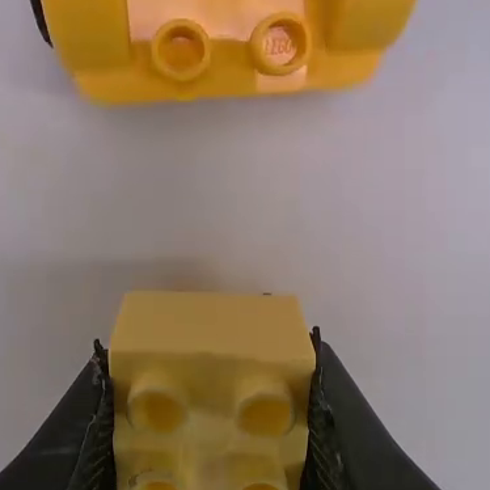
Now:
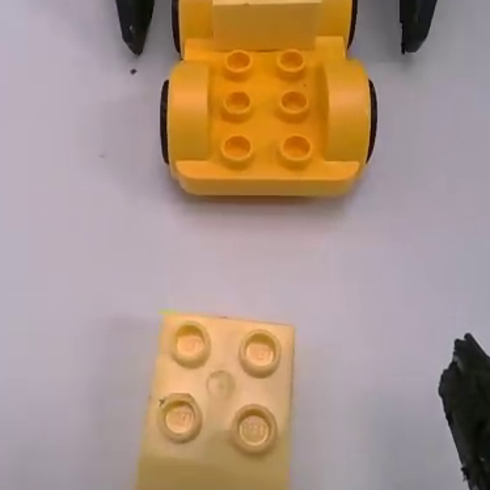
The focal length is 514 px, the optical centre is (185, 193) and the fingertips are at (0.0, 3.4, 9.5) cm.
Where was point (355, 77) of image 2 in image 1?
out of view
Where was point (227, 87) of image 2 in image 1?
out of view
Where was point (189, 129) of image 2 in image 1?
[84, 3]
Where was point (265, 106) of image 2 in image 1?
out of view
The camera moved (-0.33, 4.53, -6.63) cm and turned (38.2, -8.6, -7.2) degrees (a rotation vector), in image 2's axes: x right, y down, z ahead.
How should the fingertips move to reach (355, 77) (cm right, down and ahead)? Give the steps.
In image 1: out of view, so can't triangulate
Estimated depth: about 14.2 cm
Right of the camera = (x - centre x) * depth / focal length = (355 - 185) * 14.2 / 514 = 4.7 cm
Down from the camera = (y - centre y) * depth / focal length = (77 - 193) * 14.2 / 514 = -3.2 cm
From the fingertips = (right, down, depth) - fingertips = (4.7, -3.2, 14.2) - (0.0, 3.4, 9.5) = (4.7, -6.6, 4.7) cm
Between the fingers? no
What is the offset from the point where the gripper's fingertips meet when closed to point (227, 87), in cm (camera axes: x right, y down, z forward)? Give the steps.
In image 1: out of view, so can't triangulate
Estimated depth: about 15.7 cm
Right of the camera = (x - centre x) * depth / focal length = (227 - 185) * 15.7 / 514 = 1.3 cm
Down from the camera = (y - centre y) * depth / focal length = (87 - 193) * 15.7 / 514 = -3.2 cm
From the fingertips = (right, down, depth) - fingertips = (1.3, -3.2, 15.7) - (0.0, 3.4, 9.5) = (1.3, -6.6, 6.2) cm
Between the fingers? no
